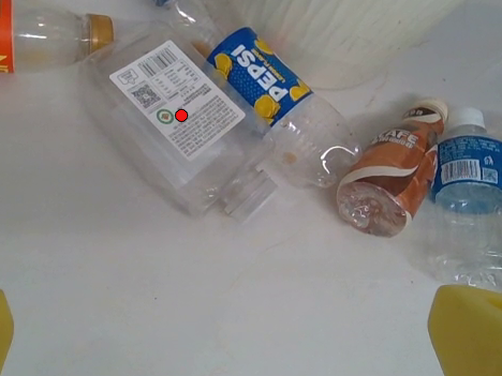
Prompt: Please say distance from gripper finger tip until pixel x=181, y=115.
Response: 220 mm.

